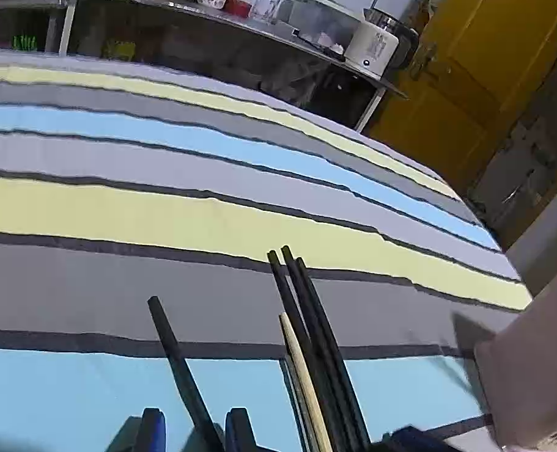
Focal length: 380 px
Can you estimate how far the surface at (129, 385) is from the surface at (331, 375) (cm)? They're about 9.1 cm apart.
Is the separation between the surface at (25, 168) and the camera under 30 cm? yes
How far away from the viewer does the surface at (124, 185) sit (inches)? About 7.8 in.
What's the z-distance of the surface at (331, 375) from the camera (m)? Close to 0.162 m.
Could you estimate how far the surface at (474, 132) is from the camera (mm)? I'd say 1670 mm.
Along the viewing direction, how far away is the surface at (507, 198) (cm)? Close to 340.3 cm.
